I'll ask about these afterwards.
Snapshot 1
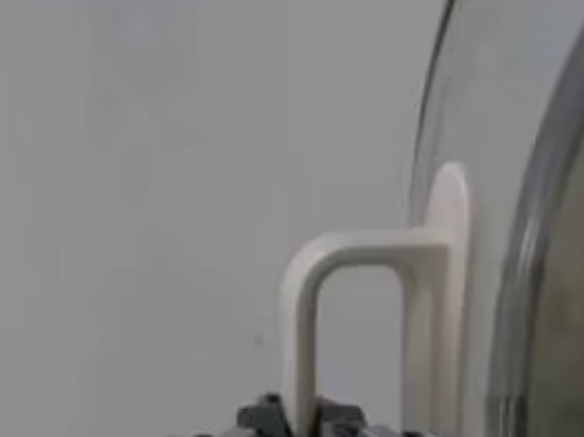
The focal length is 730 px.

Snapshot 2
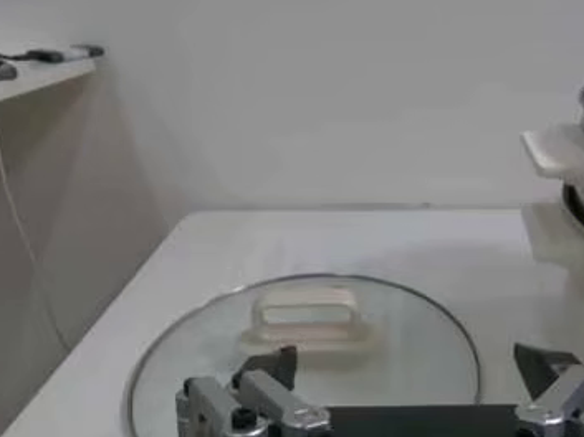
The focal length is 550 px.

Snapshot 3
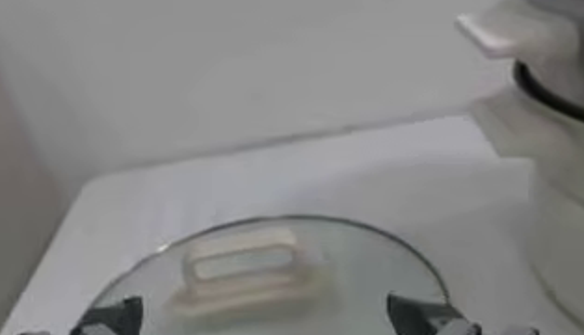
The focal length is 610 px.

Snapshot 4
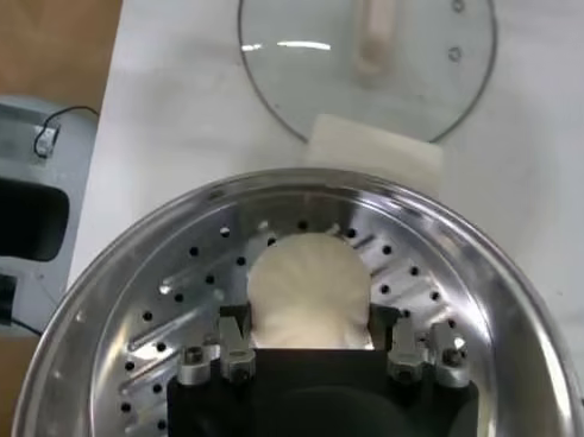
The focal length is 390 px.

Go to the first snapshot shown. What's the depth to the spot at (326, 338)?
0.557 m
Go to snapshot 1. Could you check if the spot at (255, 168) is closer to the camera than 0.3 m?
nope
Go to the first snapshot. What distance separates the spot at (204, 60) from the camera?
0.532 m
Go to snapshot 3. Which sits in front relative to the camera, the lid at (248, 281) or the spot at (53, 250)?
the lid at (248, 281)
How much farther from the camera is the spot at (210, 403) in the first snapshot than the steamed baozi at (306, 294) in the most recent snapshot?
0.334 m
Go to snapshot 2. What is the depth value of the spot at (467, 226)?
0.672 m
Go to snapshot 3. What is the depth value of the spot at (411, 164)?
0.653 m
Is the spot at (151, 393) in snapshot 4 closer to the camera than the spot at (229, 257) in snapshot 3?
yep
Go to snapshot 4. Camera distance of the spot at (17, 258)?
0.870 m
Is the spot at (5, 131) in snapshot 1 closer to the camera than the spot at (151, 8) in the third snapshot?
yep
